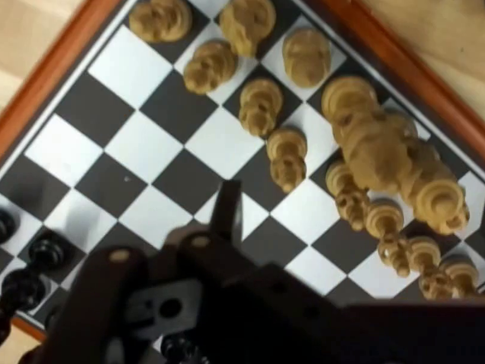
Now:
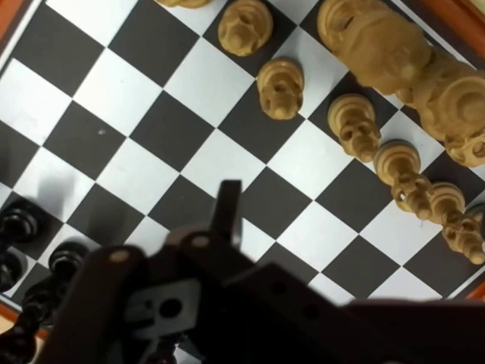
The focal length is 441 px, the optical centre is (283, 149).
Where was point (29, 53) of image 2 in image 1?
[69, 111]
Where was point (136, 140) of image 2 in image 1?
[157, 187]
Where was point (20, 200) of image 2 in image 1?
[49, 233]
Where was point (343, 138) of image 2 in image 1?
[338, 203]
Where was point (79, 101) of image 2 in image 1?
[109, 152]
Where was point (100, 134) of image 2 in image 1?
[126, 180]
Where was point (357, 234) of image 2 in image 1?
[346, 275]
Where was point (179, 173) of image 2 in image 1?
[193, 217]
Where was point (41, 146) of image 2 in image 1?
[72, 187]
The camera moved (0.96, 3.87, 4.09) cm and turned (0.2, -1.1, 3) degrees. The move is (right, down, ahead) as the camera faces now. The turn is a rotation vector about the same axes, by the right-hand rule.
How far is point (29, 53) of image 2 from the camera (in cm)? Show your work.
Same point in image 1: (69, 111)
Lens distortion: small
Corrected for the turn = (69, 111) rotated by (-0.2, 1.1, -3) degrees = (78, 124)
Parallax in y = 124 - 53 = 71 px
Pixels from centre = 124 - 149 = -25 px
Depth = (focal length * move down - pixels from centre * move ahead) / parallax = (441 * 3.87 - (-25) * 4.09) / 71 = (1706.67 - (-102.25)) / 71 = 1808.92 / 71 = 25.5 cm
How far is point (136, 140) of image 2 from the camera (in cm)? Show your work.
Same point in image 1: (157, 187)
Lens distortion: small
Corrected for the turn = (157, 187) rotated by (-0.2, 1.1, -3) degrees = (168, 195)
Parallax in y = 195 - 140 = 55 px
Pixels from centre = 195 - 149 = 46 px
Depth = (focal length * move down - pixels from centre * move ahead) / parallax = (441 * 3.87 - 46 * 4.09) / 55 = (1706.67 - 188.14) / 55 = 1518.53 / 55 = 27.6 cm
